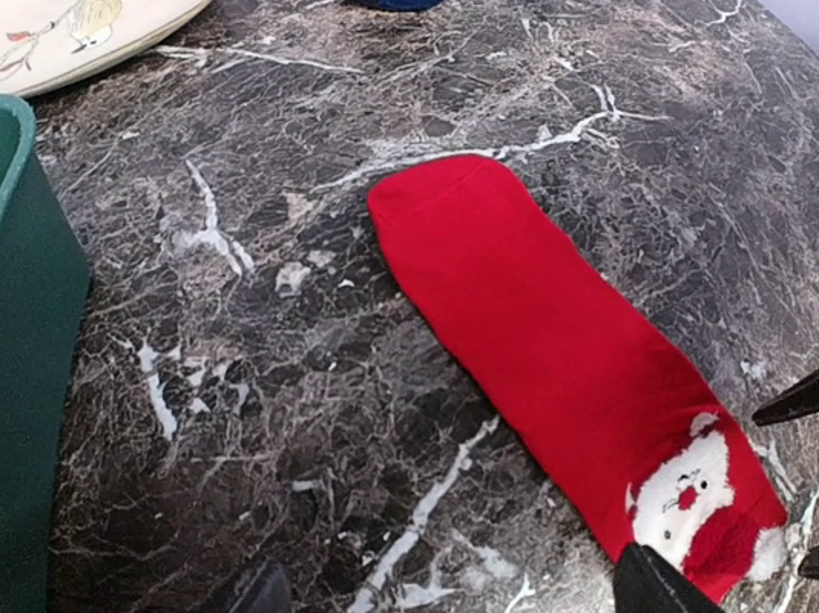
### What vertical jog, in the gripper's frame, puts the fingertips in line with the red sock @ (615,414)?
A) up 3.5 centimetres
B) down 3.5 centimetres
B) down 3.5 centimetres

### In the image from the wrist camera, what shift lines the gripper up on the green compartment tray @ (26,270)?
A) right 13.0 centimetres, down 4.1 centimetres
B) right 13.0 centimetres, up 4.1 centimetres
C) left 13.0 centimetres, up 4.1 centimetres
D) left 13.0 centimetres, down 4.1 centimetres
C) left 13.0 centimetres, up 4.1 centimetres

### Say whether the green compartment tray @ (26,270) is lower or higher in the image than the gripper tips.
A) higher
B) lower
A) higher

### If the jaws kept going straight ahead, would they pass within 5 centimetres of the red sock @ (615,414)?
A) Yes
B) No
B) No

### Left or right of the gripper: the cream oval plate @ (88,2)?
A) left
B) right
A) left

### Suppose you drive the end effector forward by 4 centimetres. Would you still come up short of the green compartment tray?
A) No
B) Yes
B) Yes

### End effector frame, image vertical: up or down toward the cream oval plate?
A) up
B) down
A) up

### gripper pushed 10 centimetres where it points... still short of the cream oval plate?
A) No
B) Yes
B) Yes

